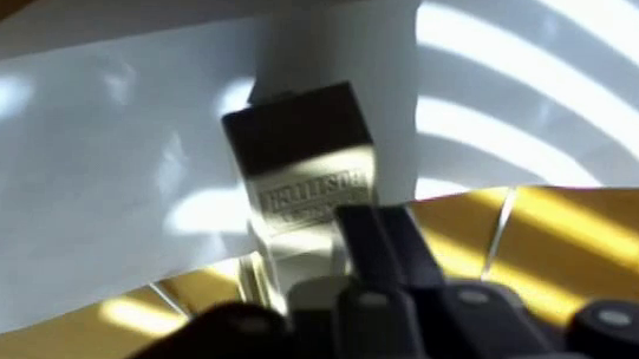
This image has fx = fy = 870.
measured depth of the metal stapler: 20.4 centimeters.
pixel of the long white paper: (76,165)
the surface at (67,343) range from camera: 27.8 centimeters.
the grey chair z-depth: No grey chair in this image.
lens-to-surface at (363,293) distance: 13.1 centimeters.
